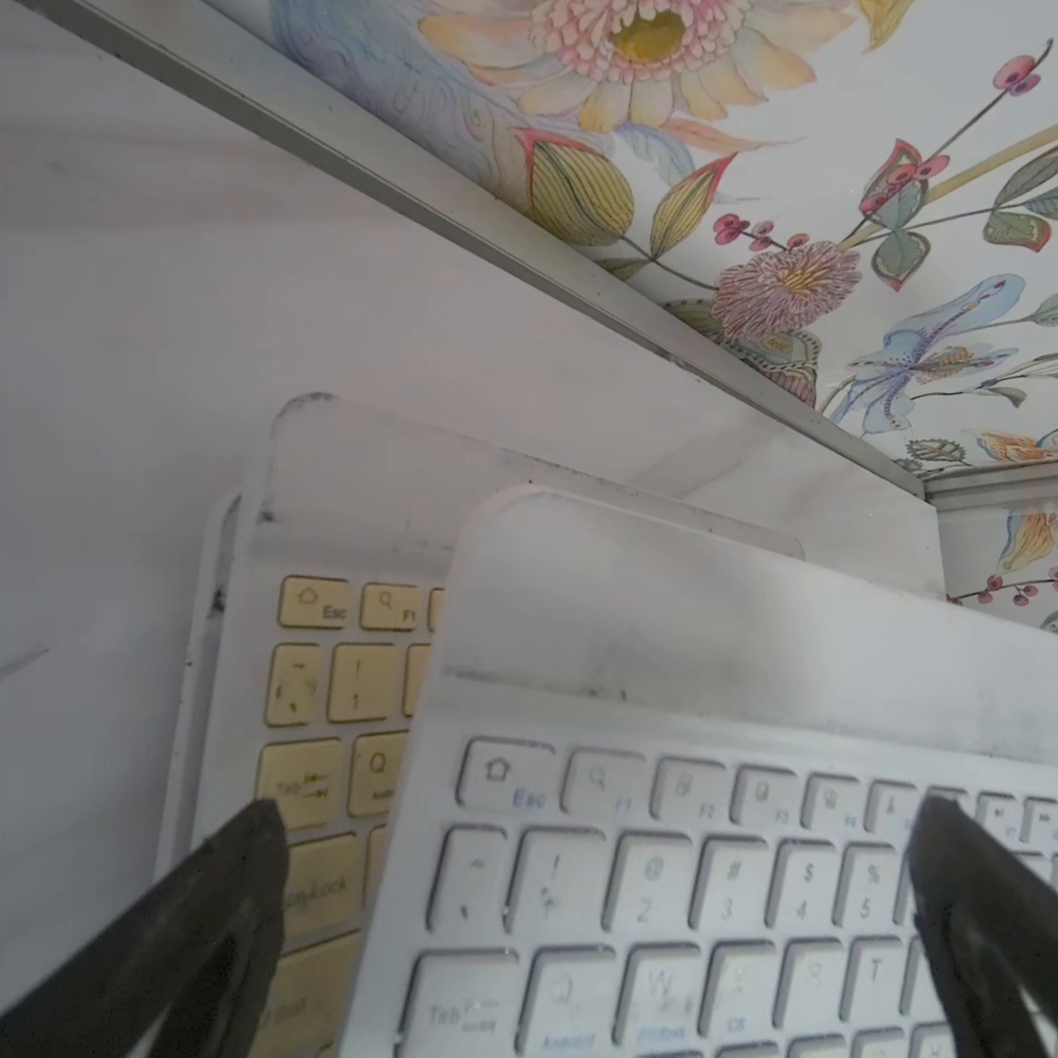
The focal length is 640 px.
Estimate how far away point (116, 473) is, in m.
0.13
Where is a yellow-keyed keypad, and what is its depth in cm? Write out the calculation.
Pixel: (368, 666)
Endpoints: (365, 644), (365, 719)
Size in the image = 719 − 644 = 75 px
Real size ≈ 1.3 cm
Distance from the camera = focal length × real size ÷ size in the image = 640 × 1.3 ÷ 75 = 11.1 cm
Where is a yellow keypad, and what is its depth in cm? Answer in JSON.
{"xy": [299, 768], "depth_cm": 11.1}
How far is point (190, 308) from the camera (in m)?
0.15
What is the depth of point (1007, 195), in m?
0.29
